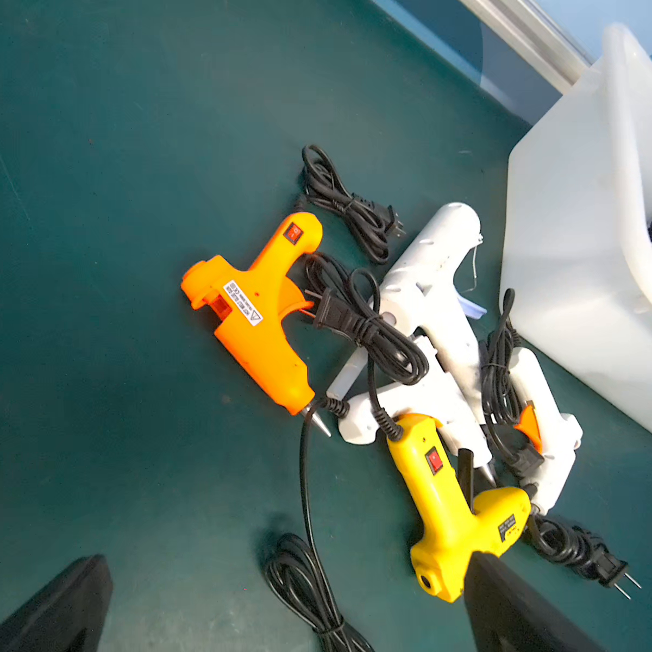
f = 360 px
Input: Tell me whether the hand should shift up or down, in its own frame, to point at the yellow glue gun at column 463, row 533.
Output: down
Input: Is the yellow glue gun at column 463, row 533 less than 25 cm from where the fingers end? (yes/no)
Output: yes
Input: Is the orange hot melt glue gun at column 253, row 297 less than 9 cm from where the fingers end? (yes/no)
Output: no
